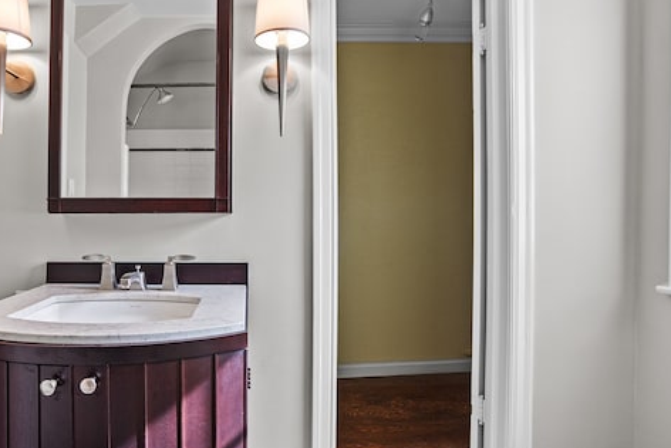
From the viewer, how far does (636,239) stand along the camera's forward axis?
179cm

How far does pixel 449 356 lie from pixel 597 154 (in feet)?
6.63

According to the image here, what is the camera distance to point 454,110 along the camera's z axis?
3321mm

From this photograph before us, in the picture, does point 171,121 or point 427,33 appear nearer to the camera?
point 171,121

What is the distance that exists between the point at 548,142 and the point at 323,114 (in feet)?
2.73

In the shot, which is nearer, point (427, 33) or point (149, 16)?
point (149, 16)

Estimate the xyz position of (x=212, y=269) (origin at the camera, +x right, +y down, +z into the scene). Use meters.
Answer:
(-0.43, 0.16, 1.75)

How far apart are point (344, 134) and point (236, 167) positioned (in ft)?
5.28

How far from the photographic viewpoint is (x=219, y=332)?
1.23 meters

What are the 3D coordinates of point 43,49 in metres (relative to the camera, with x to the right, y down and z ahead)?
(-1.04, -0.62, 1.73)

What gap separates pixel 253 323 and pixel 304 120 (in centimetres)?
76

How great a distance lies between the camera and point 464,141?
3.33 metres

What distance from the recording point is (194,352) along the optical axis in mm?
1191

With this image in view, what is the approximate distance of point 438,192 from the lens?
131 inches

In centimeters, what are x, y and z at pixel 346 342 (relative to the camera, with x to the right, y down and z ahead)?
(7, 79, 334)

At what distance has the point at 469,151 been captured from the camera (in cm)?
333

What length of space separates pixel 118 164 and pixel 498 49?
145 cm

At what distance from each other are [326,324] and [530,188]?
2.93ft

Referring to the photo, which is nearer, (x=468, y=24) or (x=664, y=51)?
(x=664, y=51)

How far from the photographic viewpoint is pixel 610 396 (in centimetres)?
182

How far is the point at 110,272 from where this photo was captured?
64.9 inches
